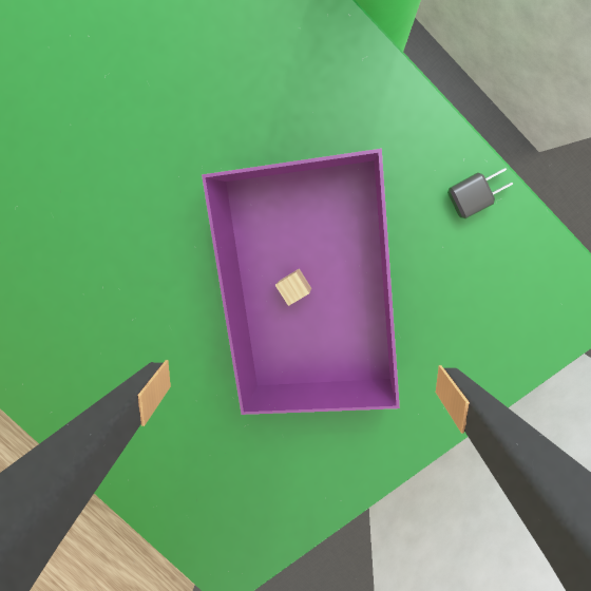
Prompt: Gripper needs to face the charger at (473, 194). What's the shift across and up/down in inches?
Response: Go 5.4 in to the right and 2.1 in up.

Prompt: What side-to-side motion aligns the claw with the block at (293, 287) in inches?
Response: Approximately 0.3 in to the left.

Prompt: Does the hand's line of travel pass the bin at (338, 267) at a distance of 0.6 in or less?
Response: no

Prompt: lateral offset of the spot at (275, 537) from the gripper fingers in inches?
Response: For the spot at (275, 537): 1.2 in to the left.

